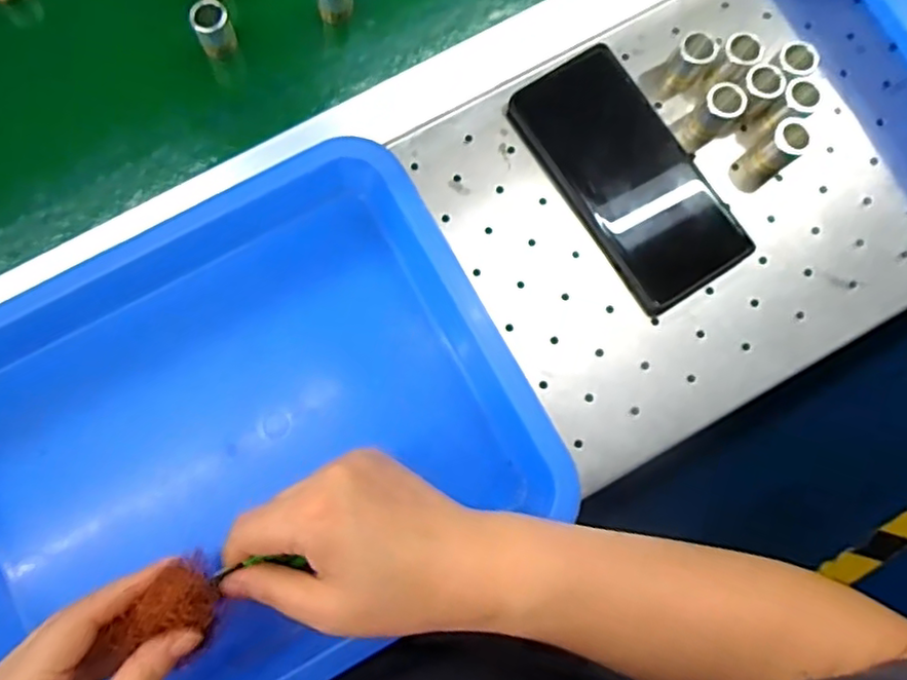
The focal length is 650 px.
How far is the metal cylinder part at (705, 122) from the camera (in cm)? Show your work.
Edges: (682, 147), (742, 89)
Real size ≈ 5.2 cm
Size in pixels = √((742 - 682)² + (147 - 89)²) = 83 px
Depth = focal length · real size / size in pixels = 650 · 5.2 / 83 = 40.7 cm
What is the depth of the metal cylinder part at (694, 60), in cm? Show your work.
Edges: (709, 36), (667, 95)
Real size ≈ 4.6 cm
Size in pixels = √((709 - 667)² + (95 - 36)²) = 72 px
Depth = focal length · real size / size in pixels = 650 · 4.6 / 72 = 41.5 cm
